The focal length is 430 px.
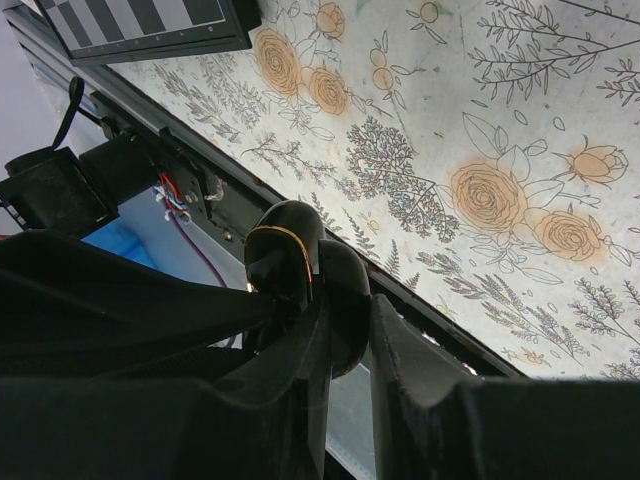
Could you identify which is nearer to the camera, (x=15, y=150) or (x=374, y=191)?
(x=374, y=191)

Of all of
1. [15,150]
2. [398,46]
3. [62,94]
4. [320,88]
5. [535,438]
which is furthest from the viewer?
[15,150]

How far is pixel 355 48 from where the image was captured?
0.702 feet

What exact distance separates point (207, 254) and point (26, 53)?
15.38 inches

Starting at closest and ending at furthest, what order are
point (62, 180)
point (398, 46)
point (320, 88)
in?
1. point (398, 46)
2. point (320, 88)
3. point (62, 180)

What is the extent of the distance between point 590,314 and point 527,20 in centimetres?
14.1

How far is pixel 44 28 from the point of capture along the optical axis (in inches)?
21.54

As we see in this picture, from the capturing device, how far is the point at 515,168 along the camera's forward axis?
0.615ft

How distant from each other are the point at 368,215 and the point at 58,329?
7.99 inches

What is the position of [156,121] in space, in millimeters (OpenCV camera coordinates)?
(-164, -120, 451)

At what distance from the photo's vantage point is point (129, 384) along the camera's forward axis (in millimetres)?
34

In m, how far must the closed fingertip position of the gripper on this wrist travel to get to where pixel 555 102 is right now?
0.108

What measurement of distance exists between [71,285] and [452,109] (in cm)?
16.4

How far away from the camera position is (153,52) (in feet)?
1.053

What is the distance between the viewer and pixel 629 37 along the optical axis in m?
0.131

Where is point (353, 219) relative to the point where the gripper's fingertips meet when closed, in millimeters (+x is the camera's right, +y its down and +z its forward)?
(13, -34, 152)

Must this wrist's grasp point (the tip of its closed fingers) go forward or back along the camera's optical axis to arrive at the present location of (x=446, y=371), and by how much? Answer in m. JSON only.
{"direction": "back", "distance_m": 0.074}

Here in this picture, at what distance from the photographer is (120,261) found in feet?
0.454

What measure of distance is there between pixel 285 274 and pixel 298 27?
15.8 cm

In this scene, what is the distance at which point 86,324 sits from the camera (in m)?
0.117

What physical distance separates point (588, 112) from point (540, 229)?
61 mm

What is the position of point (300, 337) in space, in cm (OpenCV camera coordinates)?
(-0.4, 2.2, 9.8)

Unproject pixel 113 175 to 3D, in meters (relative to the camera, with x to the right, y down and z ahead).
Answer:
(-0.208, -0.065, 0.454)

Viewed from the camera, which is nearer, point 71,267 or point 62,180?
point 71,267

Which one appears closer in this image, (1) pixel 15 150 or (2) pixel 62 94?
(2) pixel 62 94

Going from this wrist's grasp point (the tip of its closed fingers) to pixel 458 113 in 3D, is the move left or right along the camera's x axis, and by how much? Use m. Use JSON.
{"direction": "right", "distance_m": 0.052}

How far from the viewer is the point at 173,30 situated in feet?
0.929
